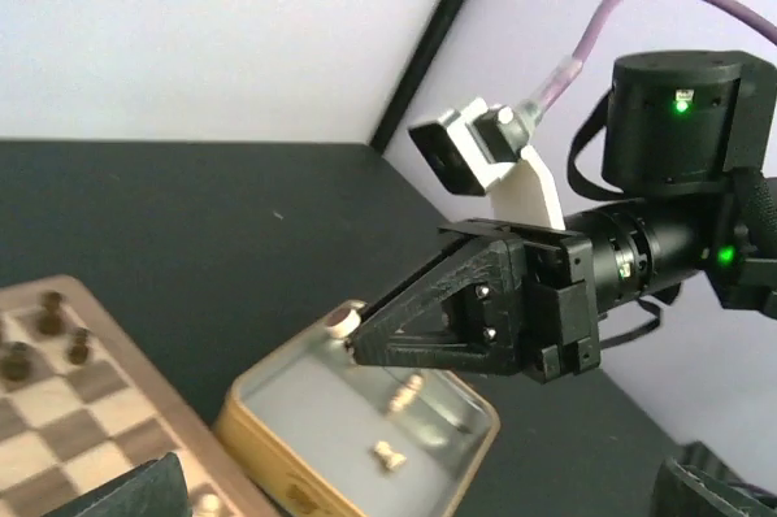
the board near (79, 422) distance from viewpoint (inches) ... 12.7
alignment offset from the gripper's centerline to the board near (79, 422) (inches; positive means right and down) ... (-8.6, 5.1)
